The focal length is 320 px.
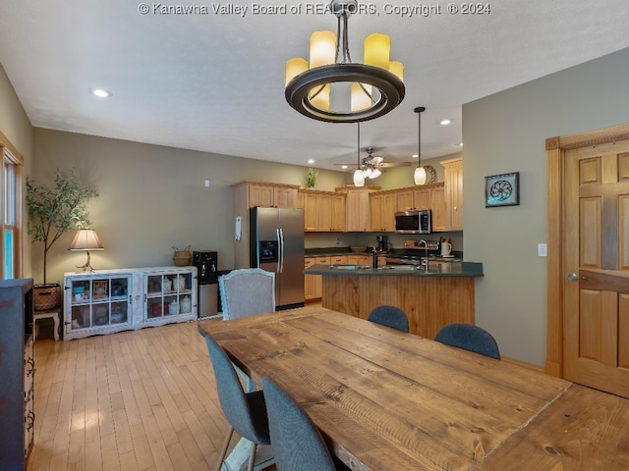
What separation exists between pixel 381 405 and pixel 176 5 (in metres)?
2.39

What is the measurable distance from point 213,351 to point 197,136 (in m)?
3.87

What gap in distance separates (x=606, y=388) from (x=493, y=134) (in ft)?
7.66

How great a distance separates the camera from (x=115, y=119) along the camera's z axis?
3.79 meters

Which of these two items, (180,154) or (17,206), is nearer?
(17,206)

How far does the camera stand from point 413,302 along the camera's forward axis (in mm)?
3334

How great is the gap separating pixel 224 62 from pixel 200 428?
8.90ft

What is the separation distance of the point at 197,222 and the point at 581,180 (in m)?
4.89

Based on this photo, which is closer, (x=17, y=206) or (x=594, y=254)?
(x=594, y=254)

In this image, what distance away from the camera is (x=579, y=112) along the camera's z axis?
2615 millimetres

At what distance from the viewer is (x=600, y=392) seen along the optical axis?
1.13 m

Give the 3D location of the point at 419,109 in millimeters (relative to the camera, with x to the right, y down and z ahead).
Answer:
(1131, -1365, 3508)

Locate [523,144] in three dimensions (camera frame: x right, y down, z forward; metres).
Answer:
(1.89, -0.82, 2.94)

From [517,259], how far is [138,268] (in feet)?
15.6

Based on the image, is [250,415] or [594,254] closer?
[250,415]

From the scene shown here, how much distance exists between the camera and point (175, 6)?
77.4 inches

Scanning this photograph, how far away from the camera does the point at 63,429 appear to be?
2178mm

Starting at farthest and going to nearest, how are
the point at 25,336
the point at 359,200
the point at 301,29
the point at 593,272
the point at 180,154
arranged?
the point at 359,200, the point at 180,154, the point at 593,272, the point at 301,29, the point at 25,336

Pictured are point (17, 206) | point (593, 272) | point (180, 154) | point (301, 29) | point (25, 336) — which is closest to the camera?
point (25, 336)

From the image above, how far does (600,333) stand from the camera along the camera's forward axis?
103 inches

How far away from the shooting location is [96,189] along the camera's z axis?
14.7 feet

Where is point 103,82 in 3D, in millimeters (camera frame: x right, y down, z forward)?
(-1878, -1361, 2891)

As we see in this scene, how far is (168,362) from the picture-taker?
330 cm
